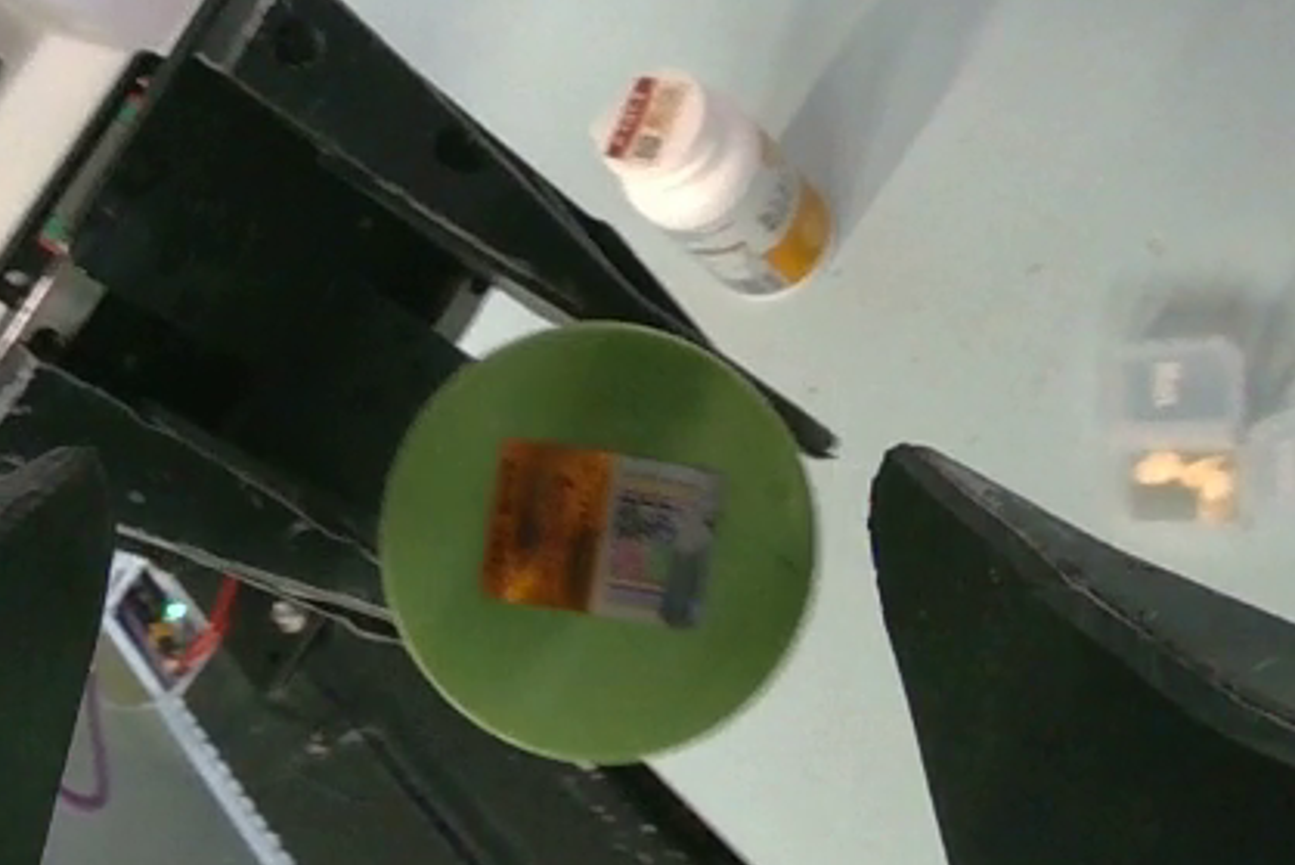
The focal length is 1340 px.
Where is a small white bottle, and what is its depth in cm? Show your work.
Location: (717, 184)
Opposite edges: (672, 238), (762, 131)
Apparent size = sqrt((762 - 672)^2 + (238 - 131)^2) = 140 px
True size: about 4.6 cm
Depth = focal length * true size / apparent size = 1340 * 4.6 / 140 = 44.0 cm
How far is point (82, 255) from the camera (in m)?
0.215
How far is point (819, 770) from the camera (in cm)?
43.7
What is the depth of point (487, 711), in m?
0.150
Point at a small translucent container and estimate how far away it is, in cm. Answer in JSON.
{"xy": [1194, 429], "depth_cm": 40.6}
